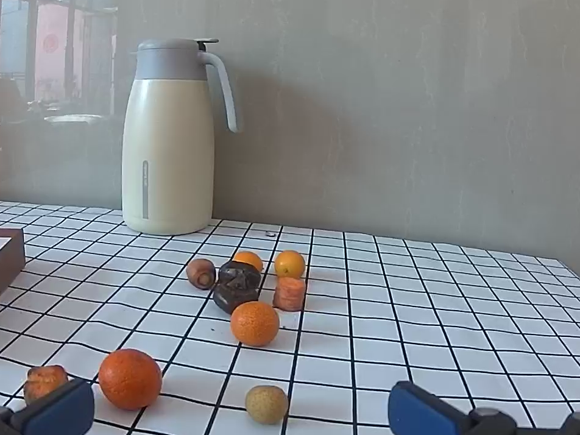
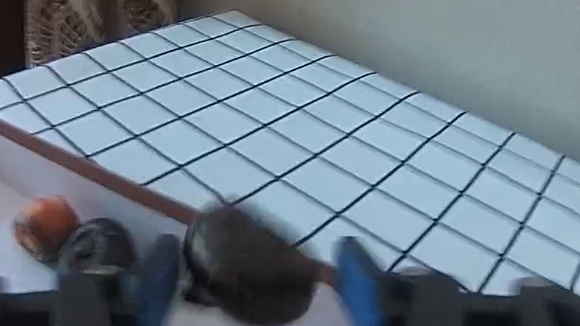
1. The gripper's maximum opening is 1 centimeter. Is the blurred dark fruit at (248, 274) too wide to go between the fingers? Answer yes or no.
Yes.
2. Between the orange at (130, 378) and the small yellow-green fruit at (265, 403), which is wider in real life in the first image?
orange
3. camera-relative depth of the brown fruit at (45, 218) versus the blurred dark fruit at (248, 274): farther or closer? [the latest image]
farther
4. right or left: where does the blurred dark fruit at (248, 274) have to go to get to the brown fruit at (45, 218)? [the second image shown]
left
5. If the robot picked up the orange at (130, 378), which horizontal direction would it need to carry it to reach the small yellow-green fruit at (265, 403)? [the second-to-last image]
right
